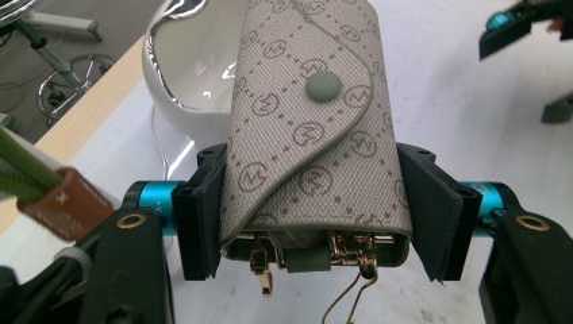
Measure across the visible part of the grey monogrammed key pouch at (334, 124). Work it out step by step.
Physical size ≈ 4.6 cm
Edges: (232, 120), (390, 127)
Size in the image = √((390 − 232)² + (127 − 120)²) = 158 px
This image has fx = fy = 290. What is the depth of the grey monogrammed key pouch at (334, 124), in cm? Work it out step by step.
Distance from the camera = focal length × physical size ÷ size in the image = 290 × 4.6 ÷ 158 = 8.4 cm
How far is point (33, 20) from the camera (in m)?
1.44
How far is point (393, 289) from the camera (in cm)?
20.9
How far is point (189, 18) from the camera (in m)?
0.20
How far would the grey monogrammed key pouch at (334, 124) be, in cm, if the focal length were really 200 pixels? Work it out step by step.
Distance from the camera = focal length × physical size ÷ size in the image = 200 × 4.6 ÷ 158 = 5.8 cm
